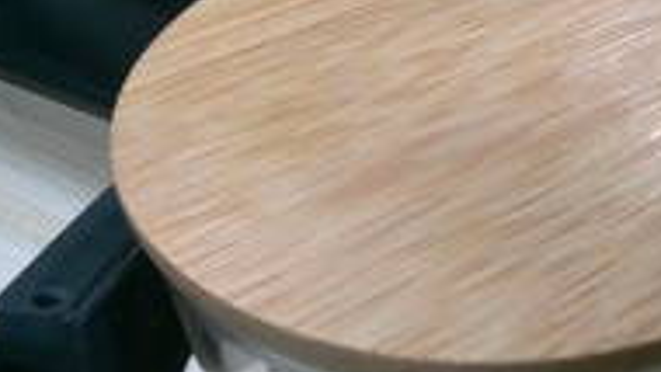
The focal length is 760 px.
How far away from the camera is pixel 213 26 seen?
8.5 cm

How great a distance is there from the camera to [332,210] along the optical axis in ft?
0.20

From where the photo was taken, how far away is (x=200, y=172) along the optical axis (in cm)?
6.7

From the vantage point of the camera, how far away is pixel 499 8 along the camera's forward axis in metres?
0.08

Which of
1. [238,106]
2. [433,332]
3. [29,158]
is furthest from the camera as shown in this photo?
[29,158]

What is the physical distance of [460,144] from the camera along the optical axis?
0.218 feet

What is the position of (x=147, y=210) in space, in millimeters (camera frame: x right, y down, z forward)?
(-15, 2, 65)

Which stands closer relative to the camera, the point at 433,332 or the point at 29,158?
the point at 433,332

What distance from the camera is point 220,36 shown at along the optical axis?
0.274 ft

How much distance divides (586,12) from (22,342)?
6.5cm

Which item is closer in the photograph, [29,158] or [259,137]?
[259,137]

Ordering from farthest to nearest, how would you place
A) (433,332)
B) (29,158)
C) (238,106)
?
1. (29,158)
2. (238,106)
3. (433,332)

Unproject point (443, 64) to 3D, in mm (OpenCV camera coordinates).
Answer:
(12, -12, 75)

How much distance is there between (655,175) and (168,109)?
0.04m

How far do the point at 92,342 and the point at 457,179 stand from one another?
35 mm

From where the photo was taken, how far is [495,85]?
7.2 centimetres

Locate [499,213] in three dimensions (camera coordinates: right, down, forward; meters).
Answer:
(0.014, 0.002, 0.060)

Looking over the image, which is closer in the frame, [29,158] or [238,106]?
[238,106]

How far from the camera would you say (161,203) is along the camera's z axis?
0.214ft

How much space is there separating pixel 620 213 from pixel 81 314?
46 millimetres

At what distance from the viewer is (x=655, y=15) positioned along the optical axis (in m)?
0.08

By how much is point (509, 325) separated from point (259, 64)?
0.04 m
